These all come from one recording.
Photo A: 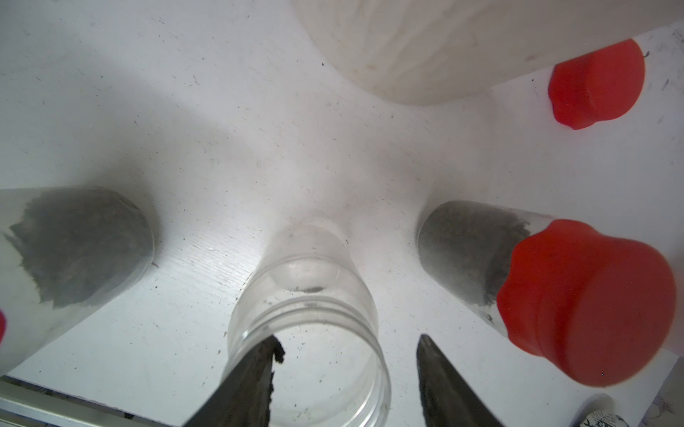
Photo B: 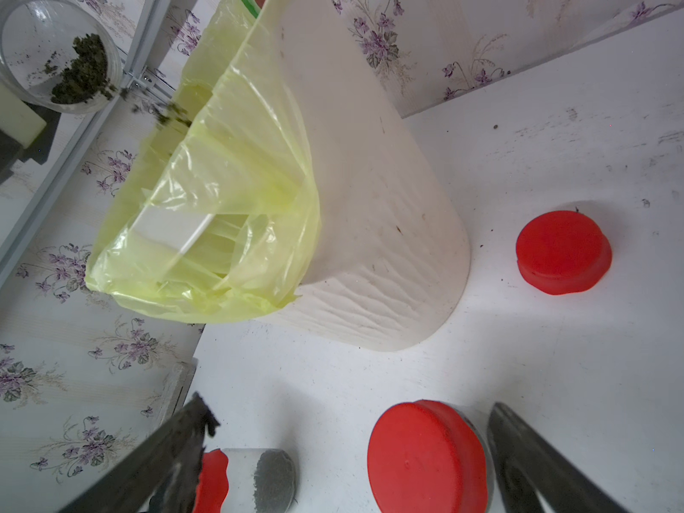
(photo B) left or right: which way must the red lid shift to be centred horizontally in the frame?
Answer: Left.
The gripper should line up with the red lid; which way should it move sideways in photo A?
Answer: Right.
